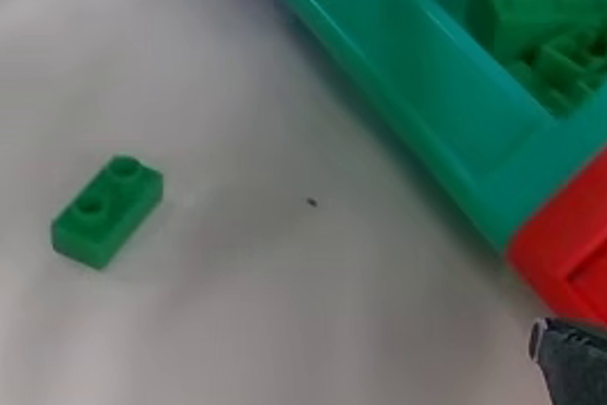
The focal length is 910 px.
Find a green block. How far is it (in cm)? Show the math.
Pixel: (104, 212)
Endpoints: (68, 256), (146, 165)
Apparent span = √((146 - 68)² + (256 - 165)²) = 120 px
Real span ≈ 3.2 cm
Distance from the camera = focal length · real span / apparent span = 910 · 3.2 / 120 = 24.3 cm
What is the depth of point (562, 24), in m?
0.26
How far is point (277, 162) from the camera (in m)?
0.27
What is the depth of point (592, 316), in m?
0.18
